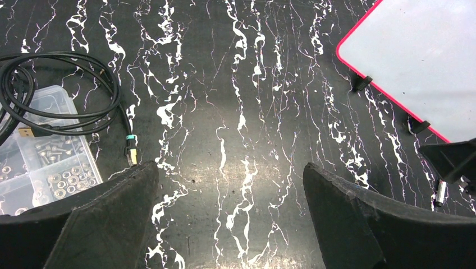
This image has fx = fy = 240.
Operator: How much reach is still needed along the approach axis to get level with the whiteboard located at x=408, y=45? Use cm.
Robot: Projected onto the approach axis, the distance from the fingertips to the whiteboard located at x=408, y=45 comes to 30.6 cm.
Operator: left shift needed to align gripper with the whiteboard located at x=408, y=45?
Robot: no
